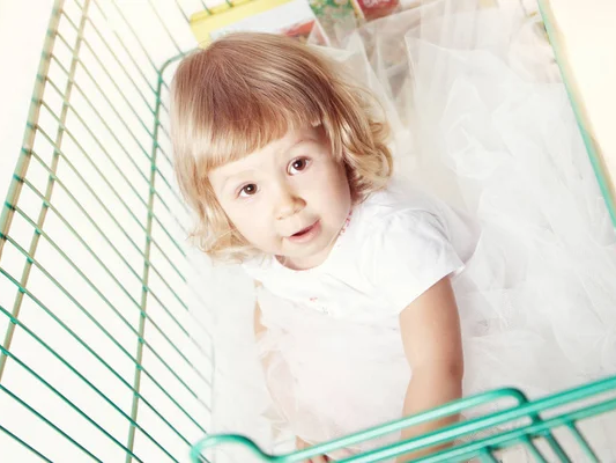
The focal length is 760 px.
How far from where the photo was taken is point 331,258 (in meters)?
1.02

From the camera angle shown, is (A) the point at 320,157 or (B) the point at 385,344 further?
(B) the point at 385,344

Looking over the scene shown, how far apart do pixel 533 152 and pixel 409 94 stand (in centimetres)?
31

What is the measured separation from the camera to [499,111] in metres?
1.14

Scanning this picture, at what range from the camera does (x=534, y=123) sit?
1111mm

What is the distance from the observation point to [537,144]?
3.60 ft

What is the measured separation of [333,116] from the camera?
3.08 feet

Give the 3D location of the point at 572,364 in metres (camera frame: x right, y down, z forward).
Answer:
(0.33, 0.17, 0.95)

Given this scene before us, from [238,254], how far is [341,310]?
0.17 m

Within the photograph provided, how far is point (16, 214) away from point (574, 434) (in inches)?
51.5

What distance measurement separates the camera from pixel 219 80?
906 mm

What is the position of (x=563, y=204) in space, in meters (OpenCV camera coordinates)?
(0.35, -0.04, 1.03)

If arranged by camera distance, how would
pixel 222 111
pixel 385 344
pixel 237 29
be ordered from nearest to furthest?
pixel 222 111 < pixel 385 344 < pixel 237 29

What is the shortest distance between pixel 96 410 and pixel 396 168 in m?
0.72

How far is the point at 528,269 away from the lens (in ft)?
3.39

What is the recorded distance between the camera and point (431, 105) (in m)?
1.27

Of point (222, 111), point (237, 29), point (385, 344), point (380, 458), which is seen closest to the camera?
point (380, 458)

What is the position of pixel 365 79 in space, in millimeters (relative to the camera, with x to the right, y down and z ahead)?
(103, -270, 1345)

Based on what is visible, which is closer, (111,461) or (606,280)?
(606,280)

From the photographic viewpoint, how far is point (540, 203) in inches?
41.8

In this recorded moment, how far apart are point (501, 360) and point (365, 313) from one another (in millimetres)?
200

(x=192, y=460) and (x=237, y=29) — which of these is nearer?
(x=192, y=460)

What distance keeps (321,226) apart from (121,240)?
82 cm
